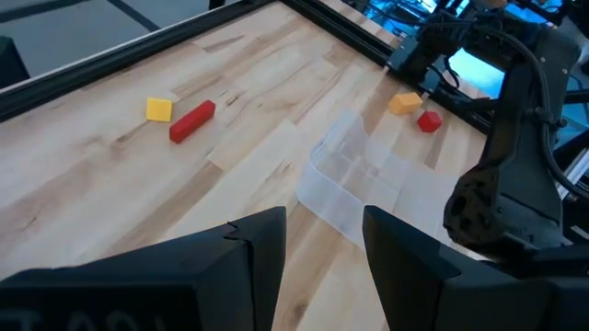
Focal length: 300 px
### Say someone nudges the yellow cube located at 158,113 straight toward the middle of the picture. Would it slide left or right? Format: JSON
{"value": "right"}

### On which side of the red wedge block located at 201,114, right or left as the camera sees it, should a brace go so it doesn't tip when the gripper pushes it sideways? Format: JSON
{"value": "left"}

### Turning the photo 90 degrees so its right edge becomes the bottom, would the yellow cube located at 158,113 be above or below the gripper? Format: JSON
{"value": "above"}

